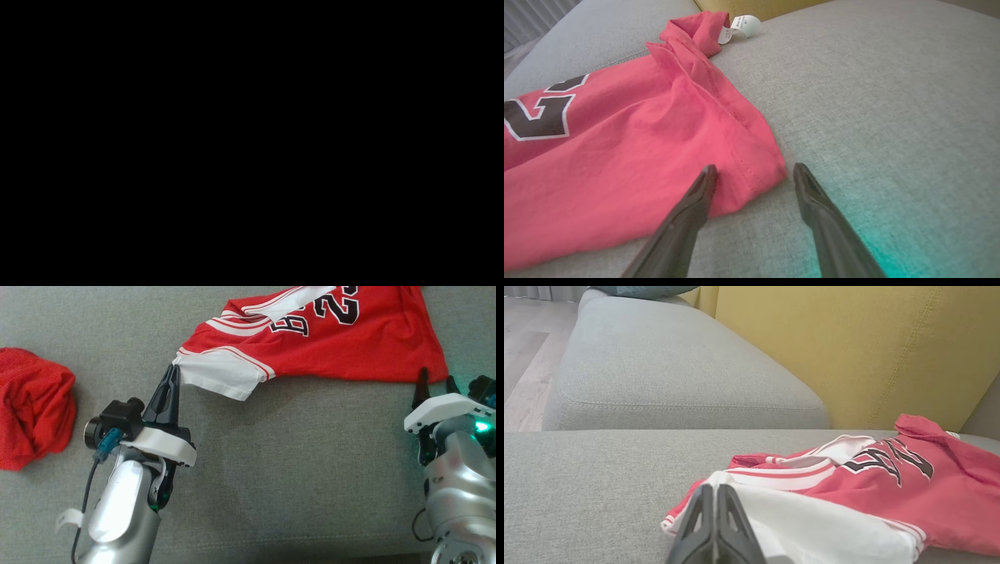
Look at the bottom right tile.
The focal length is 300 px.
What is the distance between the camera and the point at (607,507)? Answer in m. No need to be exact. about 0.20 metres
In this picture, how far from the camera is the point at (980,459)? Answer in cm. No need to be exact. about 32 centimetres
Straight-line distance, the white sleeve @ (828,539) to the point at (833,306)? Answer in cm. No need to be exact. about 70 centimetres
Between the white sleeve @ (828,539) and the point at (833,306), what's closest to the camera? the white sleeve @ (828,539)
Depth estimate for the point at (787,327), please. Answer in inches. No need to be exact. about 36 inches
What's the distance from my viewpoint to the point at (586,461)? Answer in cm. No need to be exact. about 25 centimetres
